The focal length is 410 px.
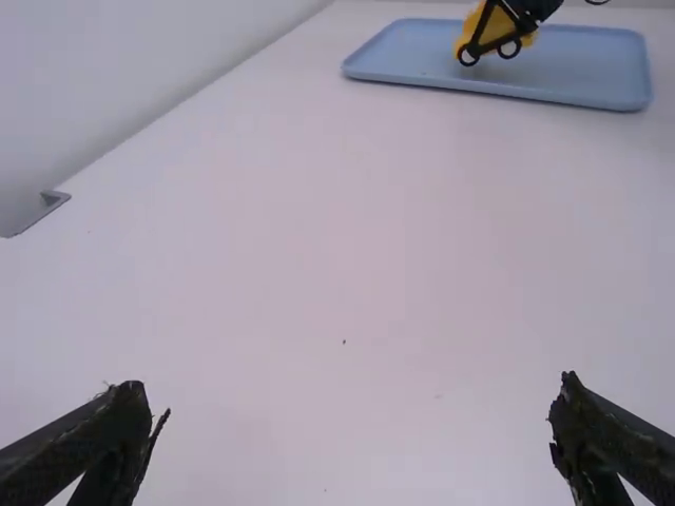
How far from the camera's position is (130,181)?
0.41 m

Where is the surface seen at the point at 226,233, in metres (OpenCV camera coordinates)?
(-0.099, -0.019, 0.339)

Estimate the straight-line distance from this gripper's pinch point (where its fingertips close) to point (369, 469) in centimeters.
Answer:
12.9

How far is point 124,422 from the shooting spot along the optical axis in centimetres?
8.5

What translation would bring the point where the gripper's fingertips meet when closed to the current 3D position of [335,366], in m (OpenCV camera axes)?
(-0.007, 0.030, 0.150)

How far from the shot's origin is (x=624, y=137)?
16.41 inches

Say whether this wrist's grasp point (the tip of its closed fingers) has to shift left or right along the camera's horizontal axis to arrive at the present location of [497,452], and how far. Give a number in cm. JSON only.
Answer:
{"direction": "right", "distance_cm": 7.5}

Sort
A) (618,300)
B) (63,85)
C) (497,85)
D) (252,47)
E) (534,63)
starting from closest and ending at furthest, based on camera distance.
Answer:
1. (618,300)
2. (63,85)
3. (497,85)
4. (534,63)
5. (252,47)

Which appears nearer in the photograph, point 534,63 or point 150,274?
point 150,274

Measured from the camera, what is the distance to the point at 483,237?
31.9cm

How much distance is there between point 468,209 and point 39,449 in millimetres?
328

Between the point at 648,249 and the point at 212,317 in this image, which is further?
the point at 648,249

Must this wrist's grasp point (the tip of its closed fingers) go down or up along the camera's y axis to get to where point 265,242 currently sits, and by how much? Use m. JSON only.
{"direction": "up", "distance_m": 0.046}

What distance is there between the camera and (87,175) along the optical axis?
42.0 centimetres

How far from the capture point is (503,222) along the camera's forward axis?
331 mm

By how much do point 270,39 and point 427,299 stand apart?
65.7cm

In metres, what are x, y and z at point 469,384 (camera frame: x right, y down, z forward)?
(0.070, 0.072, 0.232)

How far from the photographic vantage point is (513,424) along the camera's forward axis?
21.4 centimetres

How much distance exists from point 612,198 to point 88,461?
39.5 centimetres

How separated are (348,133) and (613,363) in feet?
1.09

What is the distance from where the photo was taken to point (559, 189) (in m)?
0.36

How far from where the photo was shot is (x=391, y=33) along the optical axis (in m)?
0.70

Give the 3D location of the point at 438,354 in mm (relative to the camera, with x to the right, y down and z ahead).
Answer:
(55, 59, 247)

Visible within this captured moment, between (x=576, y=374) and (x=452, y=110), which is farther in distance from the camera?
(x=452, y=110)

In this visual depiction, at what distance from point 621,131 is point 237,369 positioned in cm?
44.3

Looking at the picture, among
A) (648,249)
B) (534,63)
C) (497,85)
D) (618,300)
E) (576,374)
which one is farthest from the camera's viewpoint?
(534,63)

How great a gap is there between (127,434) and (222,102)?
521 mm
